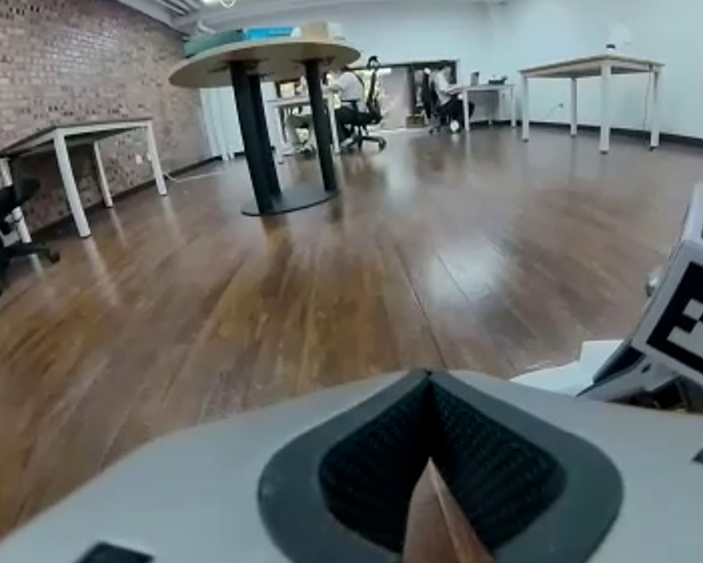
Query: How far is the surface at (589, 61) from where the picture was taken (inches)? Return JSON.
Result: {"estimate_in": 55.8}
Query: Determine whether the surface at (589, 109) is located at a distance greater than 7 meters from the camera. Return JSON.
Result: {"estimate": false}
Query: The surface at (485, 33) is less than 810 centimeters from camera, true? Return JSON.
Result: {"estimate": true}
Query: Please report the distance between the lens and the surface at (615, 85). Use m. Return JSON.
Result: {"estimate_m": 2.162}
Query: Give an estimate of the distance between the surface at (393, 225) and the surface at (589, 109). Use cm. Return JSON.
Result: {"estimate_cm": 388.8}
